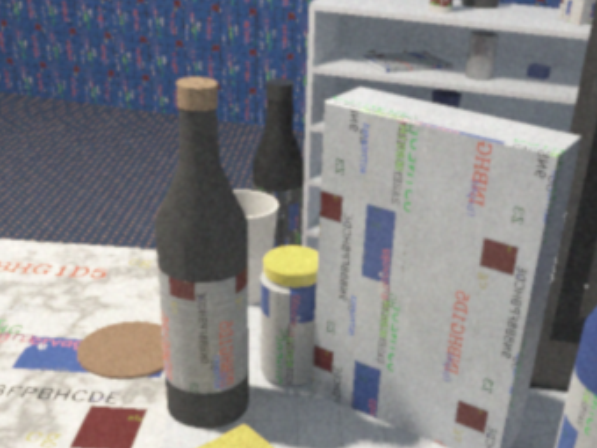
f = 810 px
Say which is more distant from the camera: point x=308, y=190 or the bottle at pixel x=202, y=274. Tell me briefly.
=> Point x=308, y=190.
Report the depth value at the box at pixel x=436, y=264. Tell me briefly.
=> Looks like 64.8 centimeters.
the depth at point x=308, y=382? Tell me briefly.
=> Approximately 78.1 centimeters.
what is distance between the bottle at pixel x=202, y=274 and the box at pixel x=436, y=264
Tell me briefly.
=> My estimate is 18.8 centimeters.
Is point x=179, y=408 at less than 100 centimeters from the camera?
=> Yes.
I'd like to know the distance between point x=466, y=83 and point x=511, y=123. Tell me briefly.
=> 148.5 centimeters
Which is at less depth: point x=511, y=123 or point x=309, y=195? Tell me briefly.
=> Point x=511, y=123 is nearer the lens.
